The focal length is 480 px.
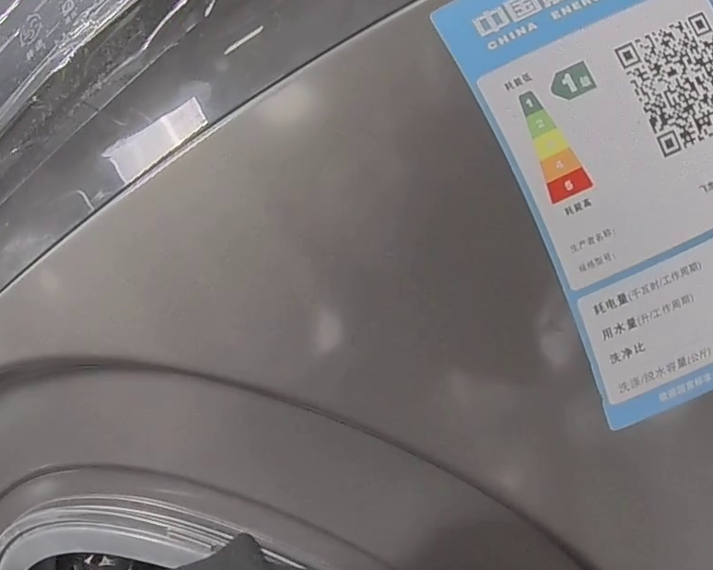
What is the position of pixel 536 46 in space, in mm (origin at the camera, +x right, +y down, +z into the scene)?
(42, -54, 103)

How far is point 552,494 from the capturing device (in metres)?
0.121

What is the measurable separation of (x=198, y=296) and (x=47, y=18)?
0.098m

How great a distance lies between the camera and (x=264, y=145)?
0.117 meters

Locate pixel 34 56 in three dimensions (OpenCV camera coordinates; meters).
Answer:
(-0.093, -0.072, 0.117)

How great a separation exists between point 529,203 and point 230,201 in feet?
0.239

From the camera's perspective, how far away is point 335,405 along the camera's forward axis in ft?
0.422

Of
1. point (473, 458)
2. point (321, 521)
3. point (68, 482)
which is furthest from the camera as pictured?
point (68, 482)

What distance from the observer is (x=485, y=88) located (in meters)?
0.107

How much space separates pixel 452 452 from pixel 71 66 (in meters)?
0.150

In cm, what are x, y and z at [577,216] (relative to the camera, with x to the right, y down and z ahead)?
(5.1, -1.6, 10.8)

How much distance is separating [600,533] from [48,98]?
20.3 centimetres

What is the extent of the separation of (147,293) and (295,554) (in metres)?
0.103

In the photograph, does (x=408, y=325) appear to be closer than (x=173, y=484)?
Yes

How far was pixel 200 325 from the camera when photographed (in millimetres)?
131

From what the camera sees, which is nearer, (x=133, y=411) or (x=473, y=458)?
(x=473, y=458)

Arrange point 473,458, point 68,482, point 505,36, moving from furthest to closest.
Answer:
point 68,482 → point 473,458 → point 505,36

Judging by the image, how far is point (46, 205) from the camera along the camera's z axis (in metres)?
0.131

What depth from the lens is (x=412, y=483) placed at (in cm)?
13.3

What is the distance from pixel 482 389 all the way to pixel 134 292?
3.98 inches

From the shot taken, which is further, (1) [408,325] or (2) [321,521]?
(2) [321,521]

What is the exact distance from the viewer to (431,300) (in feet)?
0.387

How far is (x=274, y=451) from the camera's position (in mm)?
141
